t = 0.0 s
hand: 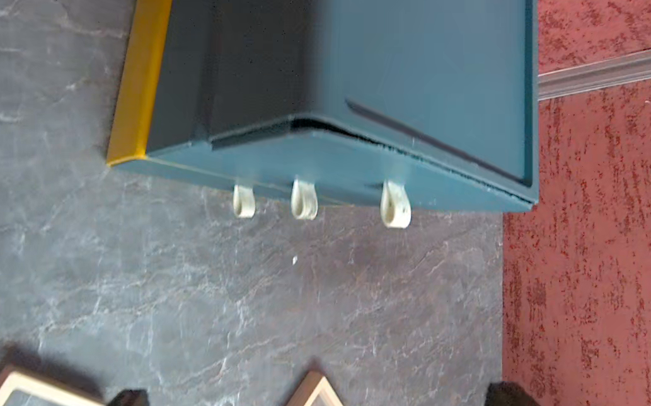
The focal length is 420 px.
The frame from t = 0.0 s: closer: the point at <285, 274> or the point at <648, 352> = point at <285, 274>
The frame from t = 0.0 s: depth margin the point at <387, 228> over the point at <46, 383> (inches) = 10.0
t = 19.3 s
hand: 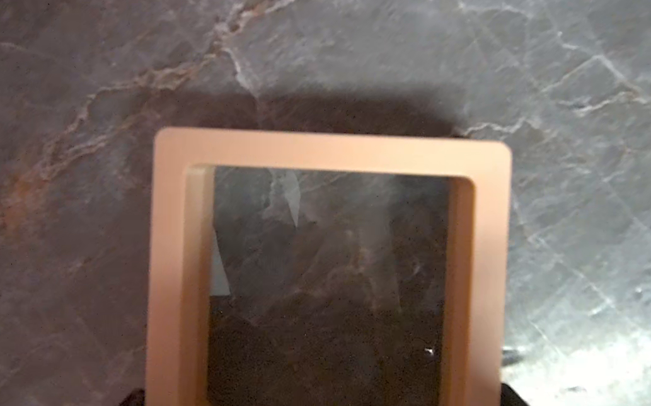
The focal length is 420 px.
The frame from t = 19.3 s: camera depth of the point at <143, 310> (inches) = 4.2
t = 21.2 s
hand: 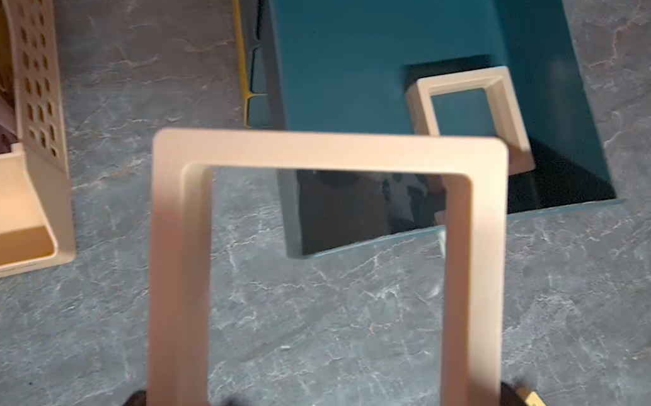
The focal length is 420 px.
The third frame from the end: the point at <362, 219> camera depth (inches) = 19.2
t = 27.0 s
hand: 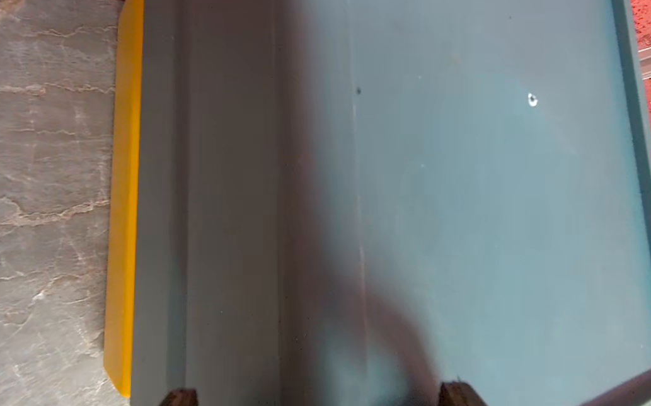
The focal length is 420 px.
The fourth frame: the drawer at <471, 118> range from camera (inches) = 4.8
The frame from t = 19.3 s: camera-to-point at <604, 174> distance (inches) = 3.9
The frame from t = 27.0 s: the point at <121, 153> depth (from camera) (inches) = 9.3
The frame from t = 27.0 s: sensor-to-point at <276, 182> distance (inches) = 3.4
